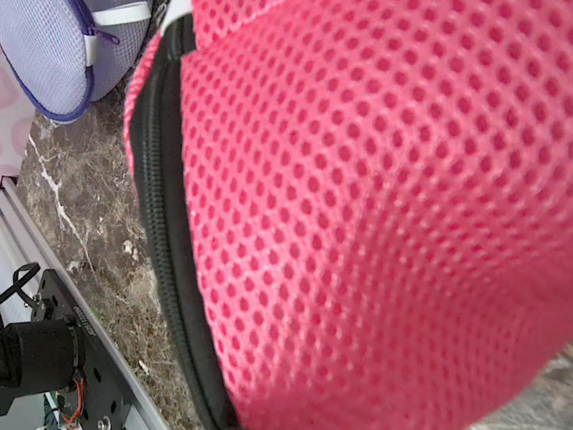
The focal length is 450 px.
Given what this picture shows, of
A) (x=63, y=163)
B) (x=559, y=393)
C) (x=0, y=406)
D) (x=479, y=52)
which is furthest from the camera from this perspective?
(x=63, y=163)

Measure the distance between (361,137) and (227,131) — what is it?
2.3 cm

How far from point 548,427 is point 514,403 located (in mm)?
13

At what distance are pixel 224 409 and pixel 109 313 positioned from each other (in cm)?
36.9

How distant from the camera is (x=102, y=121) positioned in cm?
44.1

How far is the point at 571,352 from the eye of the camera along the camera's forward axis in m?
0.202

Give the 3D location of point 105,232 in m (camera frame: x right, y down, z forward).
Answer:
(-0.181, 0.016, 0.424)

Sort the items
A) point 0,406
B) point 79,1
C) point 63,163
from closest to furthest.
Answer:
point 79,1
point 0,406
point 63,163

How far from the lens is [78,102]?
0.377 meters

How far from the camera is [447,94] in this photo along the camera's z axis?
7.2cm

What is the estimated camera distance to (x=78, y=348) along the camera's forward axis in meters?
0.404

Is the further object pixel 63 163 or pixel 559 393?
pixel 63 163

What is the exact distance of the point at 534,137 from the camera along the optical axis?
0.072 m

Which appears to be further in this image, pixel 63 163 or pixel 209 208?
pixel 63 163

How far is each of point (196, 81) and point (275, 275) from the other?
38 millimetres

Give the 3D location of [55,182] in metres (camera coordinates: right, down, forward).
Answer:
(-0.278, -0.036, 0.502)

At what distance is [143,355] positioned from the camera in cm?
37.2

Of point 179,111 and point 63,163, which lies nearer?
point 179,111

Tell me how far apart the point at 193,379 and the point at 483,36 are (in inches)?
2.74

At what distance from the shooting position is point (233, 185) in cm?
7.9

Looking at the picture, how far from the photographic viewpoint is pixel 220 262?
7.9 cm

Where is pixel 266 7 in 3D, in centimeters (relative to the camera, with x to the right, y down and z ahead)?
(-0.4, -3.7, 8.5)

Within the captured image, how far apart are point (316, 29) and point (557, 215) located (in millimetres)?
46
